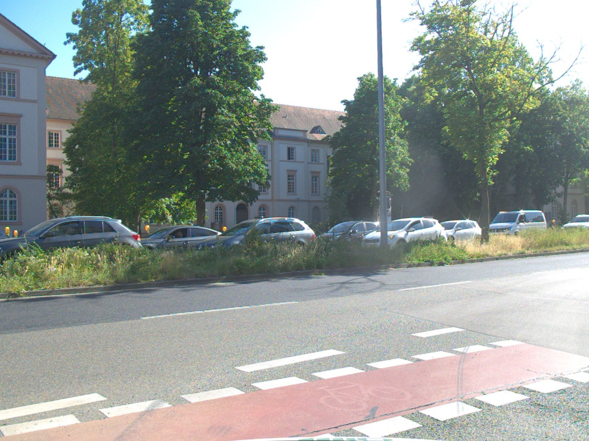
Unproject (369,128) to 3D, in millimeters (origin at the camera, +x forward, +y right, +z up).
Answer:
(43412, 5529, 6465)

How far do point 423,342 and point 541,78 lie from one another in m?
16.8

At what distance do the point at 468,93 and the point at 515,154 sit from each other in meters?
30.4

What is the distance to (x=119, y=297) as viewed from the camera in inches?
475

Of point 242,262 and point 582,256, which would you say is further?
point 582,256

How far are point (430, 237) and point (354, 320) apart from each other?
52.8ft

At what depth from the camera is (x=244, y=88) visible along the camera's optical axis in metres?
37.6

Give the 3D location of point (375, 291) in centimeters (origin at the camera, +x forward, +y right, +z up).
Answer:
(1297, 178, -148)

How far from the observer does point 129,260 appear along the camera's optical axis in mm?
14069

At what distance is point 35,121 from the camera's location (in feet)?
133

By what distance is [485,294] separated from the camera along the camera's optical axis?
12576mm

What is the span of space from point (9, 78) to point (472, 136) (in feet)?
102

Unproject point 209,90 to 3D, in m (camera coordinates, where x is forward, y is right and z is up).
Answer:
(36.52, -5.19, 7.57)

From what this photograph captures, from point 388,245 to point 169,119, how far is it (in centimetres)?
2117

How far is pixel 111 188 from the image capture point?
136ft

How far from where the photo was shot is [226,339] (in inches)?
308

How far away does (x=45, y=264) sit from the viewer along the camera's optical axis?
13088 mm

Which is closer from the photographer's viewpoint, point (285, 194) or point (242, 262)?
point (242, 262)

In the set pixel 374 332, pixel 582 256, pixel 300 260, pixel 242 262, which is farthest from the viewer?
pixel 582 256

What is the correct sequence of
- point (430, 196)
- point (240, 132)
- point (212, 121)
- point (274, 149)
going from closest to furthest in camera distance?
point (212, 121) → point (240, 132) → point (430, 196) → point (274, 149)

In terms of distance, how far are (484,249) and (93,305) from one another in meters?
16.2

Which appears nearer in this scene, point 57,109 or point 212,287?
point 212,287

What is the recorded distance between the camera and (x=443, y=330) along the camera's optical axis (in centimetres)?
847
